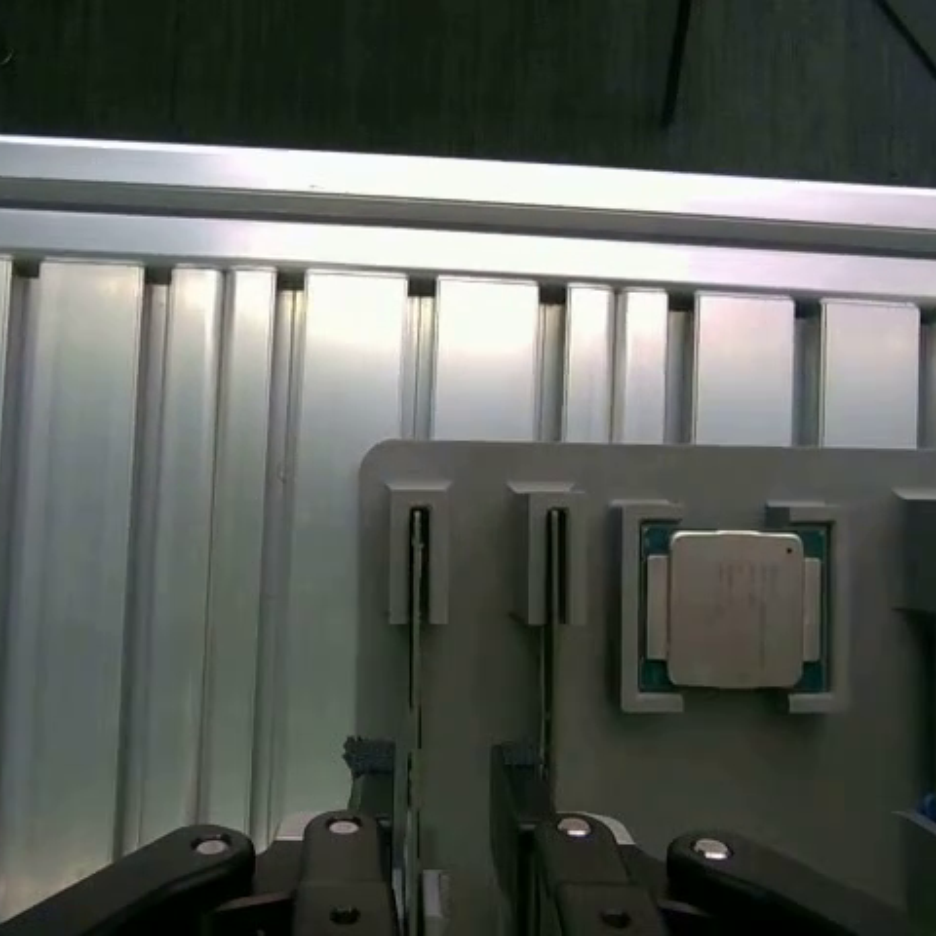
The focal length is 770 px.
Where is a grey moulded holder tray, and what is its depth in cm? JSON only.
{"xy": [779, 732], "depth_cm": 22.2}
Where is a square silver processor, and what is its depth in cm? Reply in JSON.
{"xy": [734, 580], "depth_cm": 21.1}
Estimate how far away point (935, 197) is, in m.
0.240
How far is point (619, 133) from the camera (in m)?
1.116
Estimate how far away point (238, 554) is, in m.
0.228
